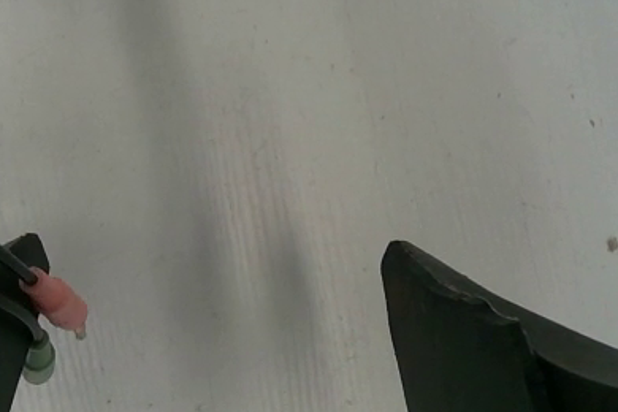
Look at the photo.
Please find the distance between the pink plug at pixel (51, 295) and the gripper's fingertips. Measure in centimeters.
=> Distance is 3.8 cm.
